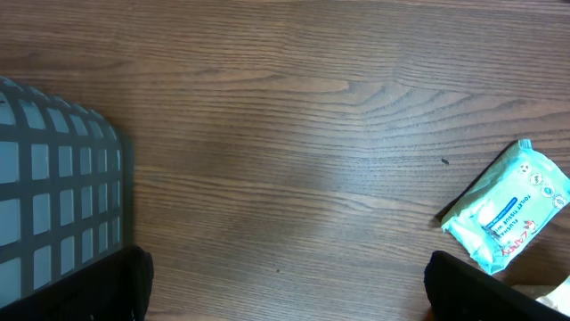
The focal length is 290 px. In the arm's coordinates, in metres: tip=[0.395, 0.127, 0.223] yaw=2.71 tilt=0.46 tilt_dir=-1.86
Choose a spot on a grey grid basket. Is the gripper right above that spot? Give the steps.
Grey grid basket: pixel (62, 166)
Spot straight below the gripper: (298, 192)
Error right in the picture ≈ -0.174 m
Error up in the picture ≈ 0.028 m
Picture right, in the arm's axes = (cos(yaw), sin(yaw)) = (cos(2.71), sin(2.71)) = (-0.908, 0.418)
Picture up, in the arm's axes = (-sin(yaw), cos(yaw)) = (-0.418, -0.908)
Move = error right * picture right + error up * picture up = -0.174 * (-0.908, 0.418) + 0.028 * (-0.418, -0.908) = (0.146, -0.098) m
Goal = tip + move = (0.395, 0.127) + (0.146, -0.098) = (0.541, 0.029) m
Length of the move = sqrt(0.146^2 + (-0.098)^2) = 0.176 m
Lined up (within 0.02 m)? 0.176 >= 0.02, so no
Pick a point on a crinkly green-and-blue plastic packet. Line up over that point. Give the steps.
Crinkly green-and-blue plastic packet: pixel (517, 196)
Spot straight below the gripper: (298, 192)
Error right in the picture ≈ 0.217 m
Error up in the picture ≈ 0.002 m
Picture right, in the arm's axes = (cos(yaw), sin(yaw)) = (cos(2.71), sin(2.71)) = (-0.908, 0.418)
Picture up, in the arm's axes = (-sin(yaw), cos(yaw)) = (-0.418, -0.908)
Move = error right * picture right + error up * picture up = 0.217 * (-0.908, 0.418) + 0.002 * (-0.418, -0.908) = (-0.198, 0.089) m
Goal = tip + move = (0.395, 0.127) + (-0.198, 0.089) = (0.197, 0.216) m
Length of the move = sqrt((-0.198)^2 + 0.089^2) = 0.217 m
Already lined up (within 0.02 m)? 0.217 >= 0.02, so no
